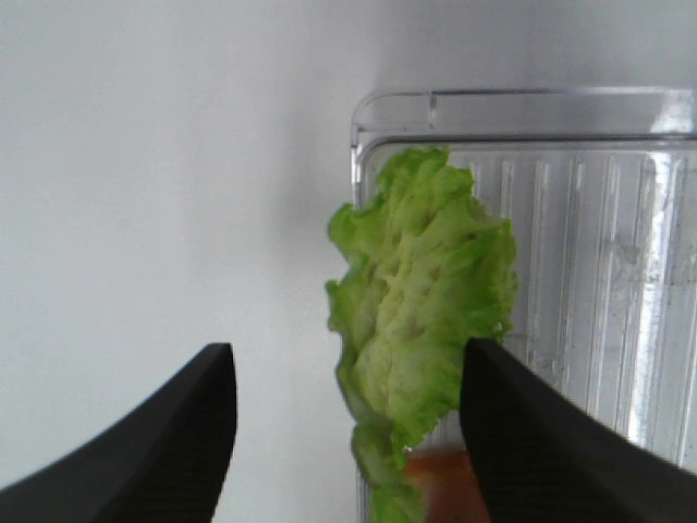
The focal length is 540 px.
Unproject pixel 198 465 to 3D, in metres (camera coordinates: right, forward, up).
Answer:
(-0.026, 0.094, -0.040)

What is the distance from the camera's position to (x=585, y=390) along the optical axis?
0.20 meters

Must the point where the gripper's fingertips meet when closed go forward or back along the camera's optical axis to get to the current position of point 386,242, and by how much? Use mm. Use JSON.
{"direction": "forward", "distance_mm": 18}

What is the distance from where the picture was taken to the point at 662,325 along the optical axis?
19.0 cm

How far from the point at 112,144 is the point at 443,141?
11.4 centimetres

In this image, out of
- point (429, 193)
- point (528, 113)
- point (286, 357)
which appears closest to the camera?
point (429, 193)

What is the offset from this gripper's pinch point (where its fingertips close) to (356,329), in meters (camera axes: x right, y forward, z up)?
(0.002, 0.000, 0.011)

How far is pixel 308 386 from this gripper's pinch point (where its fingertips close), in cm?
8.7

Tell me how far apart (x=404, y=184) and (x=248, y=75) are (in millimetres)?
73

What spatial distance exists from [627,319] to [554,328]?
2.5cm

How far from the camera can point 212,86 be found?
182 millimetres

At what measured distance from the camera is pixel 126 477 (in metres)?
0.07

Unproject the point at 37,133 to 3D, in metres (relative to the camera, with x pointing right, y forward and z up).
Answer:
(-0.107, 0.188, 0.036)

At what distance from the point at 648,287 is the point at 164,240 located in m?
0.17

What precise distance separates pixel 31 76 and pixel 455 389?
18.1 cm

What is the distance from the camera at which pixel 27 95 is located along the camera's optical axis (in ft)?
0.61

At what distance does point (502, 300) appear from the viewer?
0.611 feet

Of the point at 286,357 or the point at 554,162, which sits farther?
the point at 286,357

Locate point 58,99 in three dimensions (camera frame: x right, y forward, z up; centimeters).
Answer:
(-9.8, 18.5, 4.7)

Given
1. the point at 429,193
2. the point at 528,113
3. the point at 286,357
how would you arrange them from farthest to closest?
the point at 286,357 > the point at 528,113 > the point at 429,193

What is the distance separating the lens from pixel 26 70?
0.18m

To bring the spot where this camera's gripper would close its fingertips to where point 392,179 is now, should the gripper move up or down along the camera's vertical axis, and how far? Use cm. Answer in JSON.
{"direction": "up", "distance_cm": 4.6}

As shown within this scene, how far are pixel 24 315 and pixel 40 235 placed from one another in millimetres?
32

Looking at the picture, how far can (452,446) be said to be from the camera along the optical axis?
0.20 meters

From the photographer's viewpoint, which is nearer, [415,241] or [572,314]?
[415,241]

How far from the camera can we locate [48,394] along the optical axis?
0.21m

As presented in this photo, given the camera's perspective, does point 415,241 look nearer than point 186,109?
Yes
